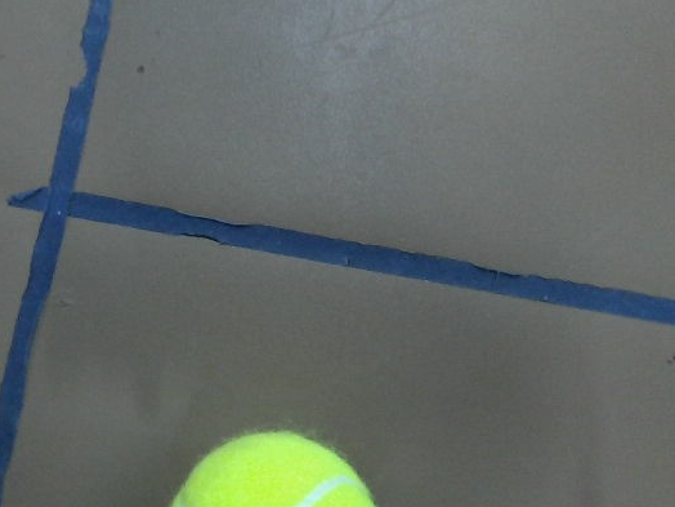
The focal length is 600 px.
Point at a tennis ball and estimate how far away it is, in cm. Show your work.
Pixel: (272, 490)
Edge pixels: (180, 490), (367, 490)
Span in the image = 367 - 180 = 187 px
Actual span: about 5.7 cm
Depth = focal length * actual span / span in the image = 600 * 5.7 / 187 = 18.3 cm
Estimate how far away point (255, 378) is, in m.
0.226
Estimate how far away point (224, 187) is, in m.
0.233
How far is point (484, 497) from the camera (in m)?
0.223
